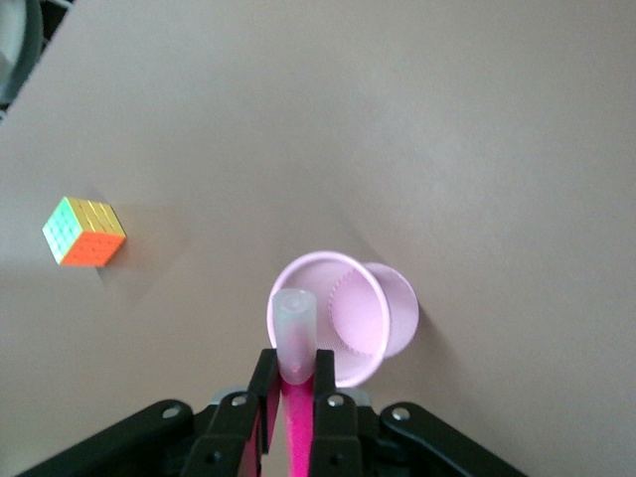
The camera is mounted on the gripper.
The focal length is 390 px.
Prompt: Has the pink cup seen at (x=342, y=319) got more than 50 cm of space between it and the camera?
Response: No

Prompt: distance the pink marker seen at (x=295, y=343) and the pink cup seen at (x=342, y=319)
Response: Approximately 21.0 cm

Prompt: distance camera the pink marker seen at (x=295, y=343)
Response: Approximately 13.6 cm

Prompt: Camera-to-pixel (x=449, y=51) range?
Response: Approximately 32.1 cm

Prompt: is the camera less than 70 cm away from pixel (x=211, y=311)
Response: Yes

